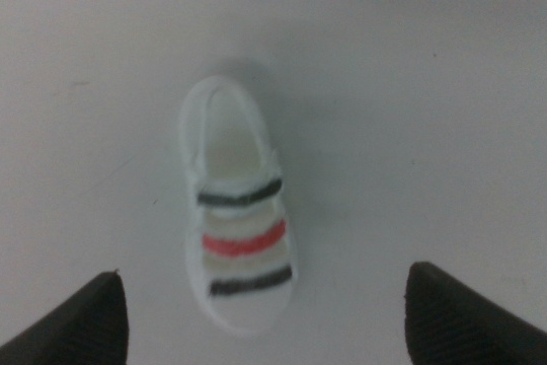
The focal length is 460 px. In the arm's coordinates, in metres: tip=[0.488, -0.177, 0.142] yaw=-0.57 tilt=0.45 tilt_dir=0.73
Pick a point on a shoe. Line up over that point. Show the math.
Shoe: at (236, 243)
Where the gripper would land: (235, 250)
Error right in the image ≈ 0.000 m
Error up in the image ≈ 0.004 m
Image right, in the arm's axes = (cos(yaw), sin(yaw)) = (cos(-0.57), sin(-0.57)) = (0.842, -0.540)
Image up, in the arm's axes = (-sin(yaw), cos(yaw)) = (0.540, 0.842)
Move = error right × image right + error up × image up = 0.000 × (0.842, -0.540) + 0.004 × (0.540, 0.842) = (0.002, 0.003) m
New position = tip + move = (0.488, -0.177) + (0.002, 0.003) = (0.490, -0.174) m
Length of the move = √(0.002² + 0.003²) = 0.004 m
Lined up before the move (within 0.02 m)? 0.004 < 0.02, so yes
